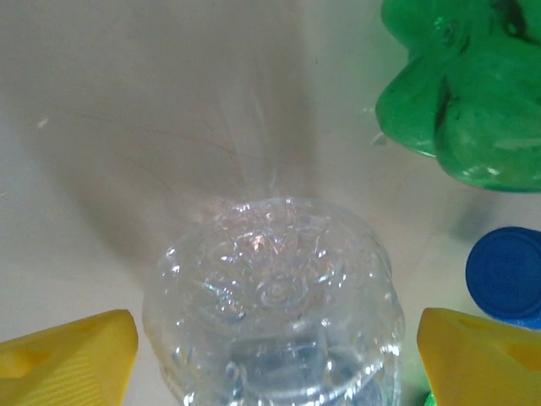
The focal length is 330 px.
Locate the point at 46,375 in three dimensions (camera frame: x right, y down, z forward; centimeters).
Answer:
(-4.1, 3.2, 6.1)

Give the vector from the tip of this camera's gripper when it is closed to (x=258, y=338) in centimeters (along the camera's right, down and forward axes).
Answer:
(-0.6, 0.9, 1.2)

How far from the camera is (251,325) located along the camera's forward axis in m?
0.107

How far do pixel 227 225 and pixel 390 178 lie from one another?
0.185 feet

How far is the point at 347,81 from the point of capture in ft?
0.307

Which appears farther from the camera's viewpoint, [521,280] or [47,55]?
[521,280]

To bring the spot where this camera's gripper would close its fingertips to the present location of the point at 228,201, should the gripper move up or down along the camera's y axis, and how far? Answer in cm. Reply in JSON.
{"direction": "up", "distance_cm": 3.5}

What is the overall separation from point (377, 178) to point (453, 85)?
5.0 centimetres

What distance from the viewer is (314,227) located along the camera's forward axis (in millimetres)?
112

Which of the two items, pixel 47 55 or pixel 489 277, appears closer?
pixel 47 55

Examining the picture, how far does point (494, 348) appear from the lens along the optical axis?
67 mm

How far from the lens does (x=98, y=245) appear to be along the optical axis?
10.3 cm

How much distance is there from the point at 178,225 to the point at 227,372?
0.048m

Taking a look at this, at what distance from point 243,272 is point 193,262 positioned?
0.017 m

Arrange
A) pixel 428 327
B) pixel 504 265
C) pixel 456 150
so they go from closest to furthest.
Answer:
pixel 456 150
pixel 428 327
pixel 504 265

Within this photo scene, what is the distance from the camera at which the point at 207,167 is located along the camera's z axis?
0.322 feet

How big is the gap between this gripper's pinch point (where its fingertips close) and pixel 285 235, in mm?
30

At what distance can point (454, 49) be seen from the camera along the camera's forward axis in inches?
2.48

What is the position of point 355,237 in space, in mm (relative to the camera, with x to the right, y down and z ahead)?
(30, 12, 119)

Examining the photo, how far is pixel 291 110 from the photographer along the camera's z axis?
95mm

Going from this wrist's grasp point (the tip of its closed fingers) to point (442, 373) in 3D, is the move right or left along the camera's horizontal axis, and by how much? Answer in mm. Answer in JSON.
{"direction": "right", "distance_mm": 41}

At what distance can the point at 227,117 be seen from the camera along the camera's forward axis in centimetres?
9.2

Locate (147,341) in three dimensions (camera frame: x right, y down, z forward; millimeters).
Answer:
(-47, 53, 127)

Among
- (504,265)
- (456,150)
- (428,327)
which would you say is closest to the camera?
(456,150)

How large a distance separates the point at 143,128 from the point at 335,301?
0.082 metres

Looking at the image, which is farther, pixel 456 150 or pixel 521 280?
pixel 521 280

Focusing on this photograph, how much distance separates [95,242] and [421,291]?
12.8cm
